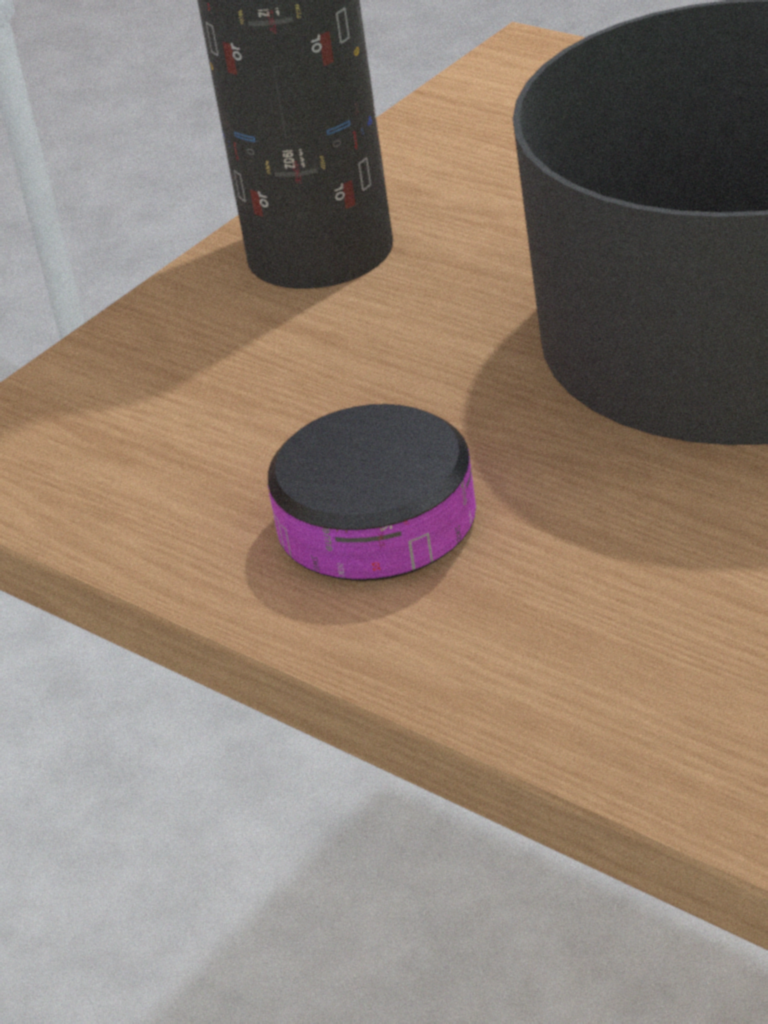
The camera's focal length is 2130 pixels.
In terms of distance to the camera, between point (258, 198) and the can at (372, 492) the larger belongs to point (258, 198).
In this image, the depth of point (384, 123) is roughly 119.4 centimeters.
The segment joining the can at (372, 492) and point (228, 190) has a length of 169.8 centimeters.
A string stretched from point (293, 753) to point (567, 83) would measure 86.6 centimeters.
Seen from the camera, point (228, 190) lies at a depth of 251.1 centimeters.
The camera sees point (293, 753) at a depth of 173.9 centimeters.
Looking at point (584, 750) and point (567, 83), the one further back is point (567, 83).
